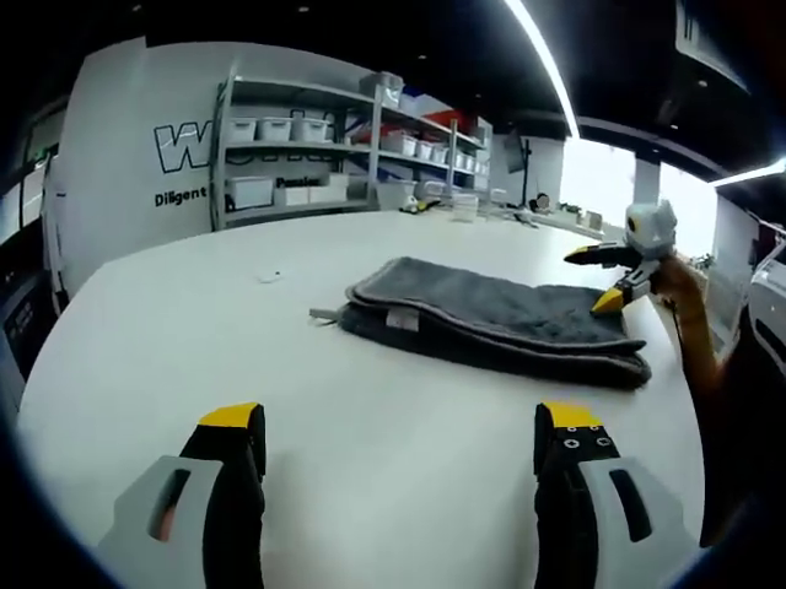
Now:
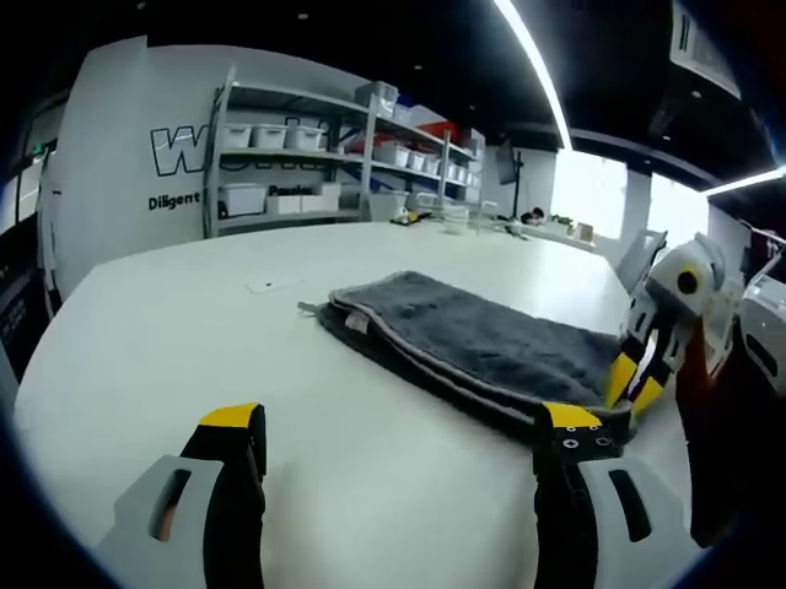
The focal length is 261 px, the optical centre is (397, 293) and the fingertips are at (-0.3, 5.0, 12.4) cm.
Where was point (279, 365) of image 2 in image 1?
[286, 357]
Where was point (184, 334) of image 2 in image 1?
[191, 327]
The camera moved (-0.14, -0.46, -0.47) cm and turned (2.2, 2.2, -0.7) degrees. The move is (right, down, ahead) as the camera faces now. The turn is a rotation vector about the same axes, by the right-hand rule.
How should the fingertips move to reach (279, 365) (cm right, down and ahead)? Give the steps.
Same point in image 1: (286, 357)
Lens distortion: small
With the camera's turn undone = (286, 357) rotated by (-2.2, -2.2, 0.7) degrees = (272, 367)
Shift in x = 272 - 279 = -7 px, too small to triangulate
Estimated depth ≈ 21.3 cm
Right of the camera ≈ -10.8 cm
Down from the camera ≈ 6.5 cm
Offset = (right, down, depth) - fingertips = (-10.8, 6.5, 21.3) - (-0.3, 5.0, 12.4) = (-10.5, 1.5, 8.9) cm
Between the fingers? no
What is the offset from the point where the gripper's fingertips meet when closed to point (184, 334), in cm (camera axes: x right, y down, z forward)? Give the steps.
Same point in image 1: (191, 327)
Lens distortion: too large to triangulate
Estimated depth ≈ 22.4 cm
Right of the camera ≈ -24.7 cm
Down from the camera ≈ 4.8 cm
Offset = (right, down, depth) - fingertips = (-24.7, 4.8, 22.4) - (-0.3, 5.0, 12.4) = (-24.4, -0.2, 10.0) cm
Between the fingers? no
